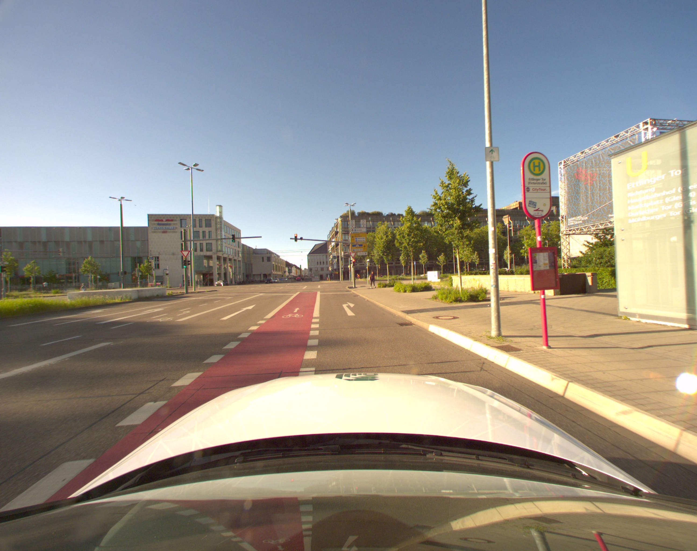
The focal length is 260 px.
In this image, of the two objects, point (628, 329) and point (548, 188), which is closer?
point (548, 188)

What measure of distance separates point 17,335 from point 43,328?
38.3 inches

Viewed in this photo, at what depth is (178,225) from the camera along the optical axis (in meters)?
75.1

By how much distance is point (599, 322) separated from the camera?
254 inches

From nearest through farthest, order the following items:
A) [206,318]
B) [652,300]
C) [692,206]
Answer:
[692,206] → [652,300] → [206,318]

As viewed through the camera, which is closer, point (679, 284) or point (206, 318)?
point (679, 284)

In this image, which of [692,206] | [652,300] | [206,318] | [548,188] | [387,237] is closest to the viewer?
[548,188]

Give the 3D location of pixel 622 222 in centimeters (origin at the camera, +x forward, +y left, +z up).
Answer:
(663, -684, 130)

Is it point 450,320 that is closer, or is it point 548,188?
point 548,188

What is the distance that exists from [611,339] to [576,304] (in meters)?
5.02

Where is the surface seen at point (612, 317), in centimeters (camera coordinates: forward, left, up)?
(702, -696, -116)

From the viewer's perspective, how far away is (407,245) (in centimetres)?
1923

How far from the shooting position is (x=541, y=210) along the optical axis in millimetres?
4661

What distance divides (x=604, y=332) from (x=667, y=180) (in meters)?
3.63

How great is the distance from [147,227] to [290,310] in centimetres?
8411

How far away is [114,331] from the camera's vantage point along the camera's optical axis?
7.83 m

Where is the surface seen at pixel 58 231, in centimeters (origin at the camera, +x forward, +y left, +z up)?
(6945, 7855, 1106)

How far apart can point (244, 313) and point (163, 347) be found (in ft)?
17.0

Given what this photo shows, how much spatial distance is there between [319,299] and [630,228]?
14146mm

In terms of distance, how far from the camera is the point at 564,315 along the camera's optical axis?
7425mm

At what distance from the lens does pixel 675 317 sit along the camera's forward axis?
18.8 feet

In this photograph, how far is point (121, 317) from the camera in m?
10.6

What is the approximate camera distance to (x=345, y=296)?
63.8 ft
